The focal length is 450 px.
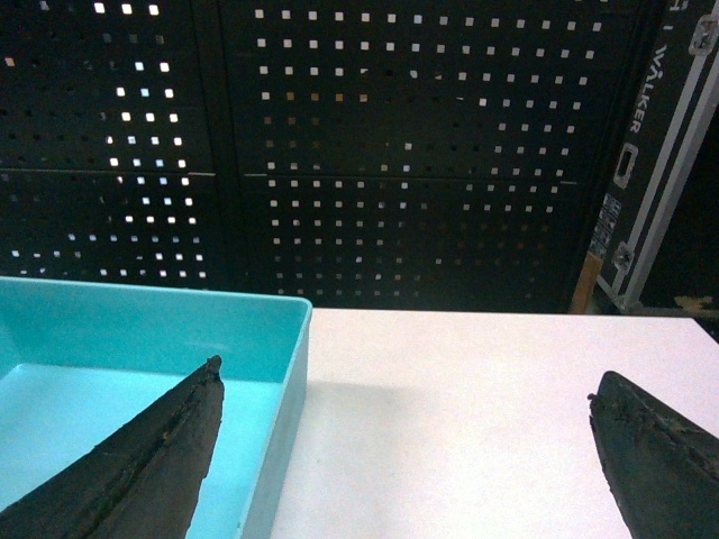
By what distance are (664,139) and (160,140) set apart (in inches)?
54.71

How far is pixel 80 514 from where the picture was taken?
6.1 cm

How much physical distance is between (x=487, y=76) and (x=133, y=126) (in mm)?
551

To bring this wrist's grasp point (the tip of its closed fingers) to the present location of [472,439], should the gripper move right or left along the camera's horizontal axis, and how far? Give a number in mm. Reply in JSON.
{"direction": "right", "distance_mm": 89}

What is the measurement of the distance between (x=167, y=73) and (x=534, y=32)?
0.537 metres

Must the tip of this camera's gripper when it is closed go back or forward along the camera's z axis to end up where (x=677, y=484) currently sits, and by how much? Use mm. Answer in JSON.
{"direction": "back", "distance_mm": 25}

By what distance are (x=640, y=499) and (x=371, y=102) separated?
683 millimetres

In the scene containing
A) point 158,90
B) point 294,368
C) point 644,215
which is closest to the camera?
point 294,368

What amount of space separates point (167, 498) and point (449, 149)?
723 mm

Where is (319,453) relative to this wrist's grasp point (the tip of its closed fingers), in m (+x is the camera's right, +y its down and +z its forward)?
(-0.050, 0.130, 0.294)

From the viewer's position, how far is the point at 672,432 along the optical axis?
0.256 ft

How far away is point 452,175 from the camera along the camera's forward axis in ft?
2.493

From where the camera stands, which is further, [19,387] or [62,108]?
[62,108]

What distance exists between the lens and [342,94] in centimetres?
68.4

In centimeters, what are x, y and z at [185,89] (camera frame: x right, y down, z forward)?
(-27.1, -28.5, 67.7)

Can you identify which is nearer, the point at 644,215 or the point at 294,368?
the point at 294,368

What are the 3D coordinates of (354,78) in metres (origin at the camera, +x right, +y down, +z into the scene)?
(-0.017, -0.299, 0.672)

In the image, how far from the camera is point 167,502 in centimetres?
7.9

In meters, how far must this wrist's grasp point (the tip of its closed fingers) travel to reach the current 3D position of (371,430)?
0.337

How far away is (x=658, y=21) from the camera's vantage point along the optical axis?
1.983 feet

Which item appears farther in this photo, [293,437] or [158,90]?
[158,90]

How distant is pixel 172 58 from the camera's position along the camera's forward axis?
25.78 inches

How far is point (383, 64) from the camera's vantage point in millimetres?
663

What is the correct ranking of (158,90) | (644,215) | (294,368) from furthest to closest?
(644,215) → (158,90) → (294,368)

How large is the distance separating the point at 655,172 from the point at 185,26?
138.1cm

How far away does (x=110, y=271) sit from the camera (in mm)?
837

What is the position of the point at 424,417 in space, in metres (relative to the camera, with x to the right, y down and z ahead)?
(0.055, 0.133, 0.433)
